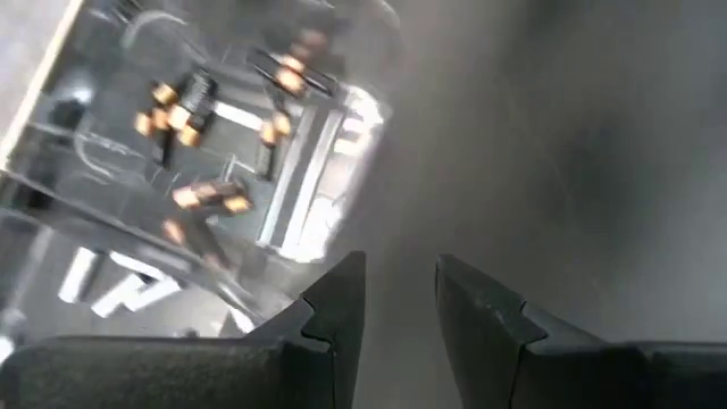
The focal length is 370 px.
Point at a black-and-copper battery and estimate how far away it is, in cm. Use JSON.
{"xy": [200, 85], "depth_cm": 29.8}
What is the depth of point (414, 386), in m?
0.28
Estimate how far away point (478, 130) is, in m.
0.29
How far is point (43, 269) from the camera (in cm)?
28.9
